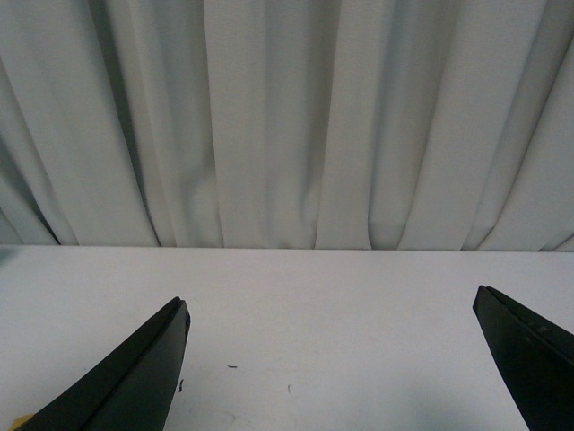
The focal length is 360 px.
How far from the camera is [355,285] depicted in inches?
19.08

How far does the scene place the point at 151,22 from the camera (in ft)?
1.188

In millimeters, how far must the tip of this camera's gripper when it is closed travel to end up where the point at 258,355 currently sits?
317

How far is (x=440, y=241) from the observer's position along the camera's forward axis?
1.742 feet

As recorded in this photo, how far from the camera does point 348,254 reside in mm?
546

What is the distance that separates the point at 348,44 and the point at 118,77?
0.275m

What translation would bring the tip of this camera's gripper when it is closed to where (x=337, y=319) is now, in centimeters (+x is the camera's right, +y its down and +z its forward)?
(5.3, 9.8, 33.3)

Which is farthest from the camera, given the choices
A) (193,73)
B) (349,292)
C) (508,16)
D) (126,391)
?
(349,292)

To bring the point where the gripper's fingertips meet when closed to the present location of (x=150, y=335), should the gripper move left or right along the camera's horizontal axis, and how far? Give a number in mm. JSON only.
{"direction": "left", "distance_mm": 39}

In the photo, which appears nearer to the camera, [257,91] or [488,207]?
[257,91]

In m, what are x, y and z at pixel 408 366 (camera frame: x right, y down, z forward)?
(0.127, 0.154, 0.373)

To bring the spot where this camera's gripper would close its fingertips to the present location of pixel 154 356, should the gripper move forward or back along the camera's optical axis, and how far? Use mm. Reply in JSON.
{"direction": "back", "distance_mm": 21}

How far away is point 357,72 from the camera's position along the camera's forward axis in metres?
0.371

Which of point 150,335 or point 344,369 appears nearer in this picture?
point 150,335

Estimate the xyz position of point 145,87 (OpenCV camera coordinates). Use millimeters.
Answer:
(-159, -149, 400)

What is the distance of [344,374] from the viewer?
0.365 metres

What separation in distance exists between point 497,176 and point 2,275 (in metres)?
0.704

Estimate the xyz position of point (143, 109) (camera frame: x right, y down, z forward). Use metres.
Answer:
(-0.179, -0.137, 0.440)

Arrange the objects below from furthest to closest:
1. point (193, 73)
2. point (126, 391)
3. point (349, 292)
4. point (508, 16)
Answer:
point (349, 292) > point (193, 73) > point (508, 16) > point (126, 391)

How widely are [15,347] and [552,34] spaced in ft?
2.221

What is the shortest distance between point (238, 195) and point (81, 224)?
0.837 feet

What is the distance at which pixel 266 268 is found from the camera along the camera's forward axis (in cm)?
52.0

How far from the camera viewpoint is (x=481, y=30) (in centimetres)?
35.0

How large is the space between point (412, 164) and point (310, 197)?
0.141 meters

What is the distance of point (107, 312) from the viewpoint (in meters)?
0.446

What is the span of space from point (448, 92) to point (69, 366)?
506mm
